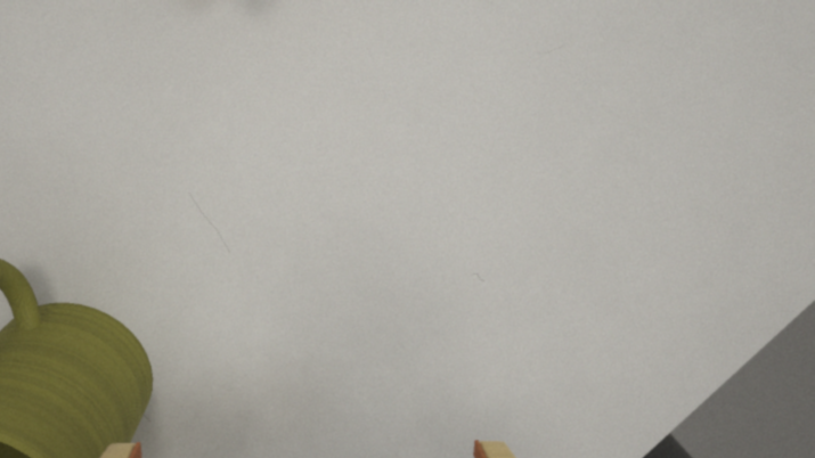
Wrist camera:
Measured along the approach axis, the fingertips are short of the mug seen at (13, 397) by 5.7 cm.
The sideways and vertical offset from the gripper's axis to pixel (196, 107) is 4.4 cm to the left and 7.1 cm up.
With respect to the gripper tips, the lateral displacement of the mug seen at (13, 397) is 9.8 cm to the left.
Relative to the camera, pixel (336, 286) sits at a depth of 27.4 cm.
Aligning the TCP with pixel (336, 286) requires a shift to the right.
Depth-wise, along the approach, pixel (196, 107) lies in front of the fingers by 12.8 cm.
